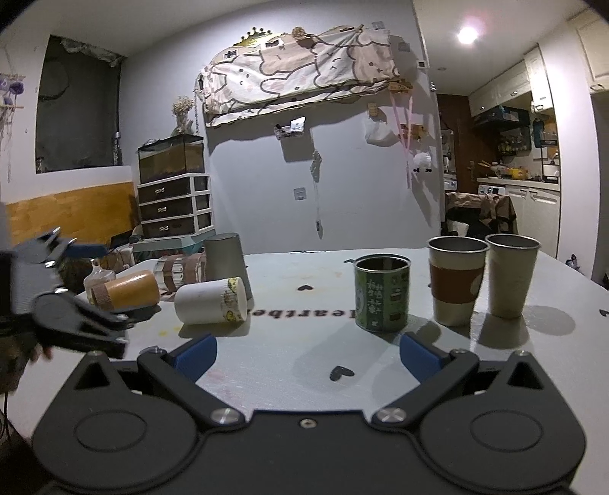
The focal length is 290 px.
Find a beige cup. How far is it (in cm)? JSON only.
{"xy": [457, 260], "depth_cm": 29.0}
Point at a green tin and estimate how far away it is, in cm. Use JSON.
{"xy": [381, 275], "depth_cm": 31.4}
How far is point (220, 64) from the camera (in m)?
1.126
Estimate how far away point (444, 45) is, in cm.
147.6
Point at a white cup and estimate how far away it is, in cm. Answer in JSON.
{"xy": [219, 301], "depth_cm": 36.2}
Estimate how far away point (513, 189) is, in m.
1.997
